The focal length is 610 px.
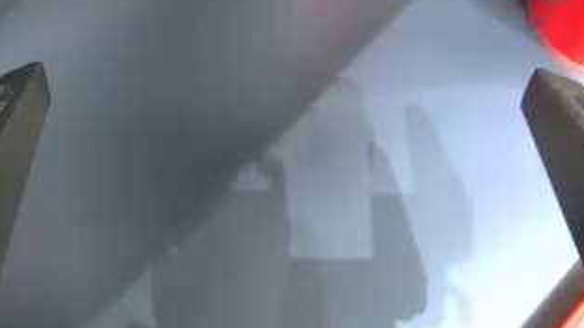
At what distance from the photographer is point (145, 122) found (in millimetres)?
281

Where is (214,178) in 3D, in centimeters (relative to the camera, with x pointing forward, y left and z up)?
(26.8, 3.5, -0.6)

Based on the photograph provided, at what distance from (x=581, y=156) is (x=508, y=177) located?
5.95 inches

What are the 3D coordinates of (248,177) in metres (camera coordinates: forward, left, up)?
(0.267, 0.020, -0.005)

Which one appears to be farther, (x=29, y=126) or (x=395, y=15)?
(x=395, y=15)

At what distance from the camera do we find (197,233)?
0.858 feet

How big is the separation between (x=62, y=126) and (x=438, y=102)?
0.573 feet

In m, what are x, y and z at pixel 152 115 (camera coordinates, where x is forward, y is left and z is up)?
(0.282, 0.066, 0.023)

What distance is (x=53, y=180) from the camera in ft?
0.912

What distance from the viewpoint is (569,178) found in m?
0.112

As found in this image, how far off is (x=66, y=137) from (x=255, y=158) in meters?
0.093

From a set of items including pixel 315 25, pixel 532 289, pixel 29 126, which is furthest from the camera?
pixel 315 25

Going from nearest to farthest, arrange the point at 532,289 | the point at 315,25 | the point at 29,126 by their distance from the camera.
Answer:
1. the point at 29,126
2. the point at 532,289
3. the point at 315,25

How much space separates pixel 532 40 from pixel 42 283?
0.782ft

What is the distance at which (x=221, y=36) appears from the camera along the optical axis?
0.952 feet

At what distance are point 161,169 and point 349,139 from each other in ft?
0.276

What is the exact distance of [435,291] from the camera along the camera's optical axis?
0.800 ft

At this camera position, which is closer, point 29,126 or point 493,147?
point 29,126

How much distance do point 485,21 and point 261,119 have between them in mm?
109

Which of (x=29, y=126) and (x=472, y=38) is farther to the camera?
(x=472, y=38)

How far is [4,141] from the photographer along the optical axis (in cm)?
9.9

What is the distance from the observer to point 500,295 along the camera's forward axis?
0.241 meters

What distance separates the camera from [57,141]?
0.931 ft
